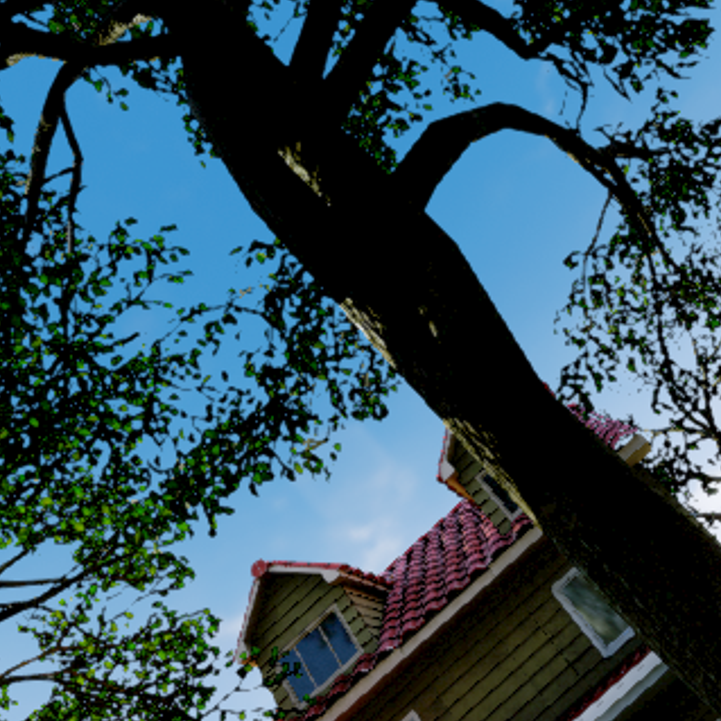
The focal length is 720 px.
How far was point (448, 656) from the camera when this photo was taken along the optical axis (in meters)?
11.7

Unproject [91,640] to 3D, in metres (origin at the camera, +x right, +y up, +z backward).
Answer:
(-6.88, -7.49, -19.99)

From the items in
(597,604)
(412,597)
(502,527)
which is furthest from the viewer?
(412,597)

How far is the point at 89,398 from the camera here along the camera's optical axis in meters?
10.9

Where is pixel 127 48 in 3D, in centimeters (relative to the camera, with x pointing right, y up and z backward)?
(-184, 254, -653)

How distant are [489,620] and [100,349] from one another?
734 cm

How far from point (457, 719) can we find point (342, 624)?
2.75m

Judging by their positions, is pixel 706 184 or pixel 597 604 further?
pixel 706 184

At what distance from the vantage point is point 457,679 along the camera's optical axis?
37.5ft

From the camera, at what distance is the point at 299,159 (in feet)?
12.1

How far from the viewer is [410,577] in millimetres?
14290

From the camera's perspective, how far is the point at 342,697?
12279 millimetres

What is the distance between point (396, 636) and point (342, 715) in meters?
1.50

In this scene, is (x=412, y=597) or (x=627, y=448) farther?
(x=412, y=597)

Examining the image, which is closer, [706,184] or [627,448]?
[627,448]

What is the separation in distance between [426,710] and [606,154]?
355 inches

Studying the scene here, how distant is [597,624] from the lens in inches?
423

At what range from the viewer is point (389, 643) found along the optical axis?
1191 centimetres

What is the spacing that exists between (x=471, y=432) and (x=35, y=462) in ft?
29.5

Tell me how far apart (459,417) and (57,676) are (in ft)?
35.1

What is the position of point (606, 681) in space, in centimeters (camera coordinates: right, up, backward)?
(346, -450, -940)

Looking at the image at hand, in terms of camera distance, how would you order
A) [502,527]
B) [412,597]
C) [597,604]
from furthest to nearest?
[412,597]
[502,527]
[597,604]

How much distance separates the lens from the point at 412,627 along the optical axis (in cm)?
1168
